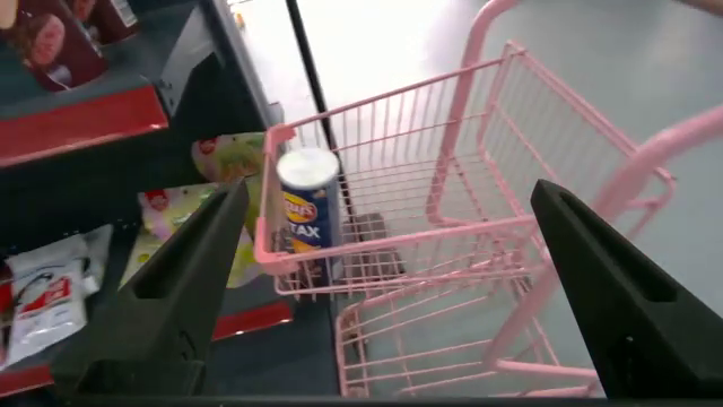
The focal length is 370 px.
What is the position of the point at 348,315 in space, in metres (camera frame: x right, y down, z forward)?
(-0.028, 0.316, 1.069)

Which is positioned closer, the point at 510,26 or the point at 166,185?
the point at 166,185

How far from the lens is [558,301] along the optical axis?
3.831 feet

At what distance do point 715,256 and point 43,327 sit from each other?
1854mm

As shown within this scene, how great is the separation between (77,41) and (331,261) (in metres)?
0.36

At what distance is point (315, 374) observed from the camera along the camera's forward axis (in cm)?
93.9

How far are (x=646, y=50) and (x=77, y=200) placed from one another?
2868 mm

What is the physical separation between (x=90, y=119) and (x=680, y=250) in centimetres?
165.0

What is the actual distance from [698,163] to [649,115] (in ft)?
1.41

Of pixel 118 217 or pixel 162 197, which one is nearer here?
pixel 162 197

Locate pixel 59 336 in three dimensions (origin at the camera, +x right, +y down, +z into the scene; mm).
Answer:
(-541, 234, 669)

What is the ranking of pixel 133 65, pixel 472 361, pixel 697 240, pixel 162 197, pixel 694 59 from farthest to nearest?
1. pixel 694 59
2. pixel 697 240
3. pixel 472 361
4. pixel 162 197
5. pixel 133 65

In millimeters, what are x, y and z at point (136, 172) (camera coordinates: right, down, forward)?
(-460, -71, 763)

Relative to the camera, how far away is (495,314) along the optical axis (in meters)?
1.12

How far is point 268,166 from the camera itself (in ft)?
1.92

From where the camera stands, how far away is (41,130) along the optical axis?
1.219ft

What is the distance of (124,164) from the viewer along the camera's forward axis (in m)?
0.75

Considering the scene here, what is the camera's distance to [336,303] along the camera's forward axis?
3.629 feet

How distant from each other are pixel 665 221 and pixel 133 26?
1.68 m

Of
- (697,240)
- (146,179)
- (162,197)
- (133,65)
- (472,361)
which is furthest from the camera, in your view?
(697,240)

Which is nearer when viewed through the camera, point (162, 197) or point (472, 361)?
point (162, 197)

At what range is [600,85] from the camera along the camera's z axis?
2040mm

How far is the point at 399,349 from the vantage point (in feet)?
3.50
